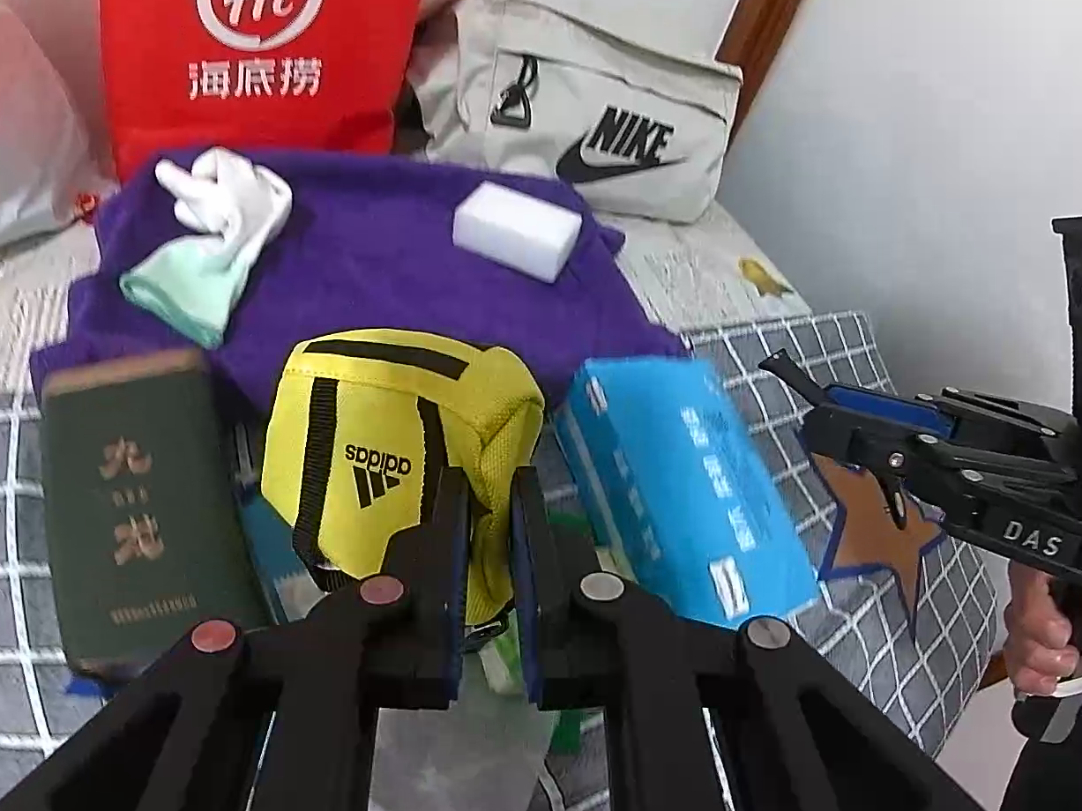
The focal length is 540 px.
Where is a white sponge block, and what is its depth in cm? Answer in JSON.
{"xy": [518, 232], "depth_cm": 36.7}
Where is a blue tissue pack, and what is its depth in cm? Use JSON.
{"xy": [681, 492], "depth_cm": 23.0}
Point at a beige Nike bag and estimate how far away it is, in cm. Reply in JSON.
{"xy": [584, 122], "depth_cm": 41.9}
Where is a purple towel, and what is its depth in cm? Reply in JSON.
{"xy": [407, 271], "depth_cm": 35.8}
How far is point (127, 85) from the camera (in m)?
0.285
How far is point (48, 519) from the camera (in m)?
0.139
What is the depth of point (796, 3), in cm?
52.5
